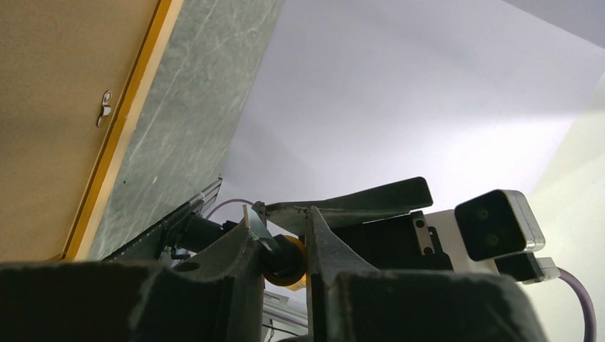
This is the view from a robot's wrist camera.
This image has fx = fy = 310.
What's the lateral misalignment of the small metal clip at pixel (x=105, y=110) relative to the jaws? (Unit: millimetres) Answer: left 114 mm
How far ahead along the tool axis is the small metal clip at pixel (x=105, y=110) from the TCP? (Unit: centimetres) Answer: 6.6 cm
